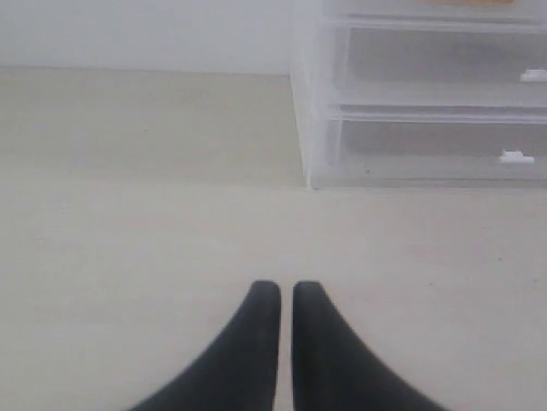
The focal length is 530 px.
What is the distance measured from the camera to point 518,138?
452mm

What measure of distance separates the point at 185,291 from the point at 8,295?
11.5 centimetres

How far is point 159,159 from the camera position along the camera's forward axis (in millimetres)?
506

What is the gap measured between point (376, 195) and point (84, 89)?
1.183 ft

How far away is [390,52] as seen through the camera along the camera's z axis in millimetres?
406

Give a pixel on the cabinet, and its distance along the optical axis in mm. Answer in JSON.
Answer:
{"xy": [460, 67], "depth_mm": 412}

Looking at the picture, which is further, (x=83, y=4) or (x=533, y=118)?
(x=83, y=4)

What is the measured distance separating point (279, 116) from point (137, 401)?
1.162ft

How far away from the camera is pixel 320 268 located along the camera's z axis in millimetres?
393

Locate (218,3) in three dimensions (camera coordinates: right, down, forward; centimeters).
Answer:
(-5.9, -21.9, 58.3)

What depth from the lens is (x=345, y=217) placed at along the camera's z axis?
442mm

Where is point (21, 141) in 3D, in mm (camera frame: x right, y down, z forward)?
(-241, -62, 526)

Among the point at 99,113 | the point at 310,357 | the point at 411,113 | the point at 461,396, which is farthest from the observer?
the point at 99,113

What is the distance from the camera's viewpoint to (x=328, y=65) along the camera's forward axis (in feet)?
1.36

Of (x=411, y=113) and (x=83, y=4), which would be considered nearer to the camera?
(x=411, y=113)

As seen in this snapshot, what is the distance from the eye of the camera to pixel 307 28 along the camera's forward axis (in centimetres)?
45.3

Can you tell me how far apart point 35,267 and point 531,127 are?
1.322ft

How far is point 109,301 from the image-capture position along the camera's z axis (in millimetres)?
364
